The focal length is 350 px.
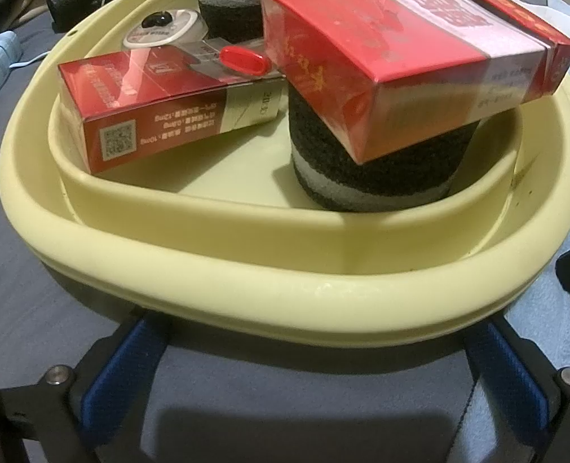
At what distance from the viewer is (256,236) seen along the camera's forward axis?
0.10m

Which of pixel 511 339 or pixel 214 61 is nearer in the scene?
pixel 511 339

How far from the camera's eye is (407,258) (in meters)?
0.10

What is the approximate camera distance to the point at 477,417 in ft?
0.28

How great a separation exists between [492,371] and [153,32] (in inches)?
8.79

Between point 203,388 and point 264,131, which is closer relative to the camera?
point 203,388

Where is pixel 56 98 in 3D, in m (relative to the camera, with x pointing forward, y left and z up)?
(0.135, 0.116, 0.062)

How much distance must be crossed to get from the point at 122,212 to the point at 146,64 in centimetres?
6.4

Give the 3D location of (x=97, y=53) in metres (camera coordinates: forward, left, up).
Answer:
(0.167, 0.116, 0.103)

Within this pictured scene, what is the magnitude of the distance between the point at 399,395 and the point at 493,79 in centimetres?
9.4

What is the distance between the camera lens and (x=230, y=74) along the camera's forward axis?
0.423ft

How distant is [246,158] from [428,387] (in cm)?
11.1

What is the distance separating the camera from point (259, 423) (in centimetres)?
9.4

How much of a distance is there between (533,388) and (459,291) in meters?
0.03

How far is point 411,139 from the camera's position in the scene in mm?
72

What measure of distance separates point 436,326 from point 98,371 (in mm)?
84

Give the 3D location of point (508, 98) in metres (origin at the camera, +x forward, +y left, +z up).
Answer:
(0.077, -0.062, 0.037)

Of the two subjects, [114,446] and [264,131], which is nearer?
[114,446]

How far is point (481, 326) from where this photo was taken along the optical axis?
0.301 ft

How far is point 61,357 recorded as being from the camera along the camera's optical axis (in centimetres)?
10.6

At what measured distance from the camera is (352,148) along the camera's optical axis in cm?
7.1
